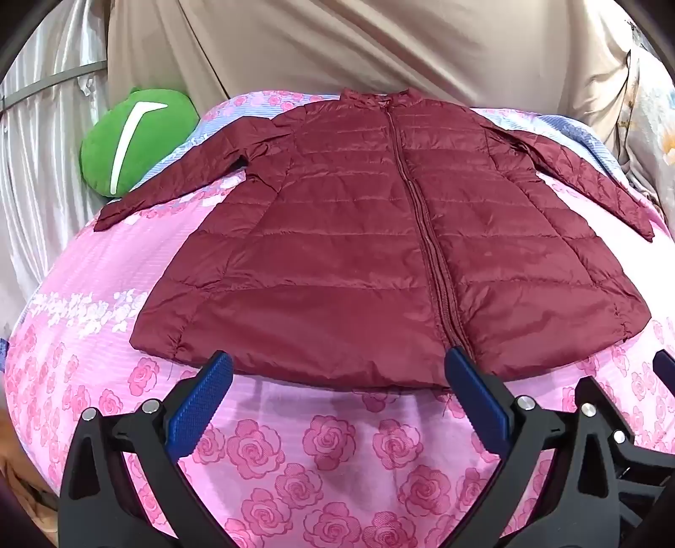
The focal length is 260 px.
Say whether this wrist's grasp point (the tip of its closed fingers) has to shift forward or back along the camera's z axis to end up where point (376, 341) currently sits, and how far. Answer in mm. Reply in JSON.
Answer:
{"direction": "forward", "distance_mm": 29}

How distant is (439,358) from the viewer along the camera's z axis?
0.498 feet

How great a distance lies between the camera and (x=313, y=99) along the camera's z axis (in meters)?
0.549

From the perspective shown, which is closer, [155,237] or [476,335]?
[476,335]

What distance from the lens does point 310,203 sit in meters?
0.290

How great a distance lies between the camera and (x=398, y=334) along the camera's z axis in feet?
0.534

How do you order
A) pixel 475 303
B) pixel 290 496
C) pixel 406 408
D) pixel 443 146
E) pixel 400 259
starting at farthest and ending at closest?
1. pixel 443 146
2. pixel 400 259
3. pixel 475 303
4. pixel 406 408
5. pixel 290 496

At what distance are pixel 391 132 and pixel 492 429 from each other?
48.5cm

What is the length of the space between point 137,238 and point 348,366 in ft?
1.283

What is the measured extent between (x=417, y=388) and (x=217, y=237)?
0.239 m

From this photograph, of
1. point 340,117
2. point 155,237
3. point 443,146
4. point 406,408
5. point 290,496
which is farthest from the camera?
point 340,117

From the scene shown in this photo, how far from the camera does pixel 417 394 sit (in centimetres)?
15.3

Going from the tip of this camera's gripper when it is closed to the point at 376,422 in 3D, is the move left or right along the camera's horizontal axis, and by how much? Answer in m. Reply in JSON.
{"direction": "right", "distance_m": 0.025}

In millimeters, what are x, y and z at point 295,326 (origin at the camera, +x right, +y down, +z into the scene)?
(-28, 34, 172)

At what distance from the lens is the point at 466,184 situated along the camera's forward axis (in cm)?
30.3

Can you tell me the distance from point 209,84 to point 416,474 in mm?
845

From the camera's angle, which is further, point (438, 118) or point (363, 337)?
point (438, 118)

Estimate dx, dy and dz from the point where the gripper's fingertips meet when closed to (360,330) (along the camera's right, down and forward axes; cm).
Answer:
(1.6, 0.1, 3.6)

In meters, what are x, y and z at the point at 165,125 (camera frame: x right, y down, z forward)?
(-0.450, -0.396, 0.488)

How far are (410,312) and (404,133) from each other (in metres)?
0.386

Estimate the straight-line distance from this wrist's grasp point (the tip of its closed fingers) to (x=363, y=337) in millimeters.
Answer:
37

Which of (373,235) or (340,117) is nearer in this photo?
(373,235)

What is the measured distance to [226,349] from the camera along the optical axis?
0.531 feet

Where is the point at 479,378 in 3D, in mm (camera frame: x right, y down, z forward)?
(54, 39, 81)

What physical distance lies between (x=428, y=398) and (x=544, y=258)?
0.181m

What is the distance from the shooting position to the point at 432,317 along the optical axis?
176 millimetres

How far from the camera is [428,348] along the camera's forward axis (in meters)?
0.155
